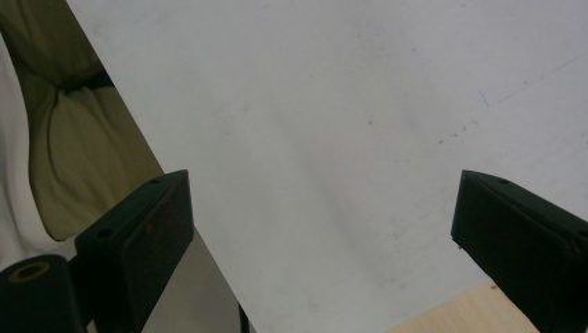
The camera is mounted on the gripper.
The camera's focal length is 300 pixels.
**Question:** What is the depth value of point column 563, row 28?
A: 23.1 cm B: 41.5 cm
**Answer:** A

**Question:** what's the gap in depth from point column 125, row 289 to point column 189, row 117
A: 18.4 cm B: 27.6 cm C: 12.3 cm D: 41.3 cm
**Answer:** A

**Question:** From point column 46, row 14, how far is point column 125, row 289?
A: 26.5 cm B: 44.7 cm C: 15.7 cm
**Answer:** B

